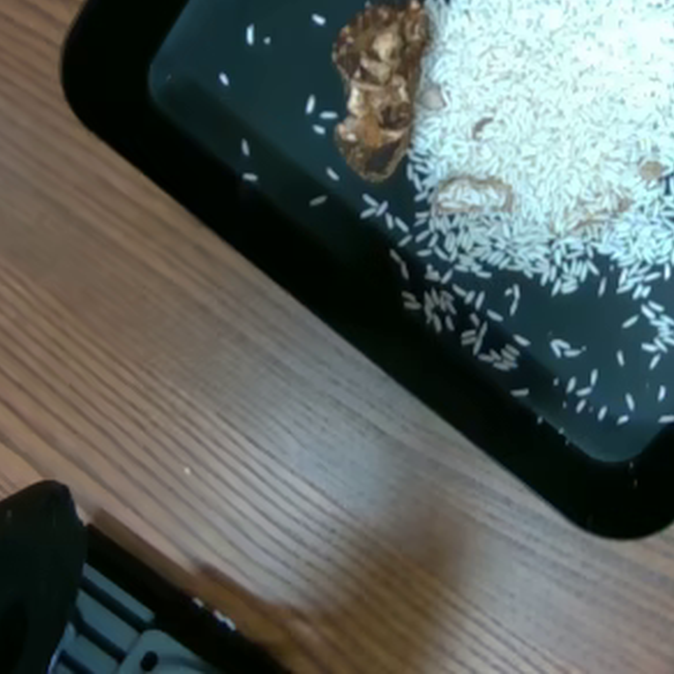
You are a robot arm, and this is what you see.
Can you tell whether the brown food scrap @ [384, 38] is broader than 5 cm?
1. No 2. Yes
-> 1
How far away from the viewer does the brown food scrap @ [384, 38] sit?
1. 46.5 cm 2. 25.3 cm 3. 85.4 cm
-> 2
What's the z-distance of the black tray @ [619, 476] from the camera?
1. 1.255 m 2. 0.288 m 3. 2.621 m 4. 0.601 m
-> 2
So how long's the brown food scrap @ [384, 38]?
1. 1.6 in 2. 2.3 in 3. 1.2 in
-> 2
